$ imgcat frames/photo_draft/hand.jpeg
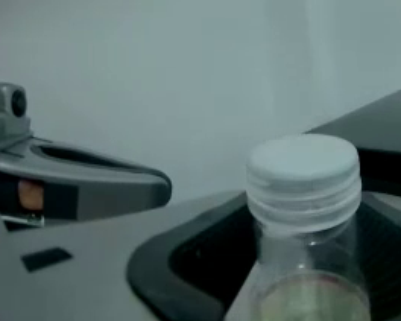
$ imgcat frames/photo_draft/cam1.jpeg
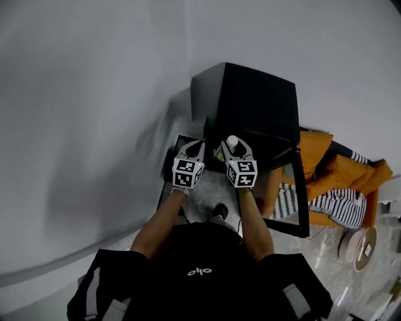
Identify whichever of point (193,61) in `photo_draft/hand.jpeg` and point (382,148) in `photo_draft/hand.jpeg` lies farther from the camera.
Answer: point (193,61) in `photo_draft/hand.jpeg`
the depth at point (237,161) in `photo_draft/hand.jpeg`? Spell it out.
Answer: five hundred seventy-eight millimetres
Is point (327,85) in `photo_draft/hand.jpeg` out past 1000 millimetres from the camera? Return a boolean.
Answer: false
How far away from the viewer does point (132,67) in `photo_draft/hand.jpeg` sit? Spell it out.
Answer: four hundred thirty-six millimetres
